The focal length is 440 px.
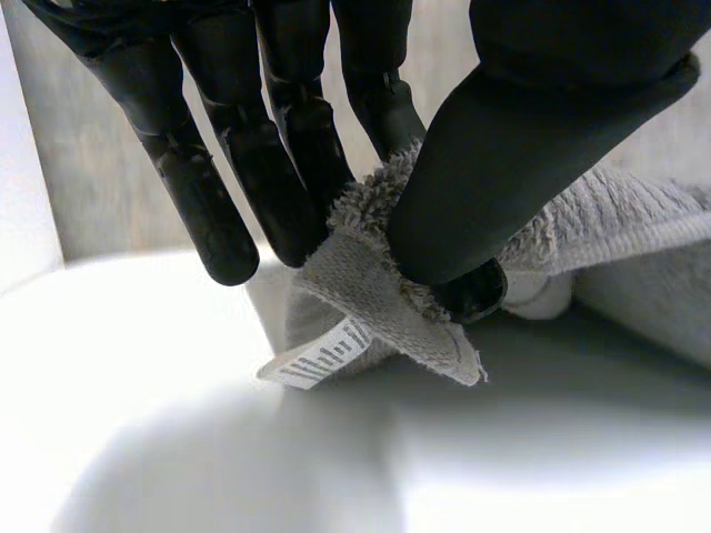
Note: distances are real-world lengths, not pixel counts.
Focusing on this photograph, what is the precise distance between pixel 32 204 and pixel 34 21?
8.10 inches

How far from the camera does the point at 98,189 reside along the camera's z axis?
54.0 cm

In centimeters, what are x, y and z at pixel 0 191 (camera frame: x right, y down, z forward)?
(-36.0, -8.0, 43.7)

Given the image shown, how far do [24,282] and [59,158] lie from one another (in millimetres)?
163

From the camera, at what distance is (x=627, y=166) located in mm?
645

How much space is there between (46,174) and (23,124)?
0.200ft

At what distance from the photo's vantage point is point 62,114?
51.2 cm

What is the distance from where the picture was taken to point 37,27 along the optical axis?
48.9cm

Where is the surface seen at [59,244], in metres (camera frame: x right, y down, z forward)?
(-0.368, -0.031, 0.536)

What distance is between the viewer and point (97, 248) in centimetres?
55.5

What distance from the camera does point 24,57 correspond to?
1.613 feet

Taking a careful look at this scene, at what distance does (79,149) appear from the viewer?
525 mm

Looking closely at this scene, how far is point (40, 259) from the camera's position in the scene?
0.49m

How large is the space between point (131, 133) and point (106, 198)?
0.09m
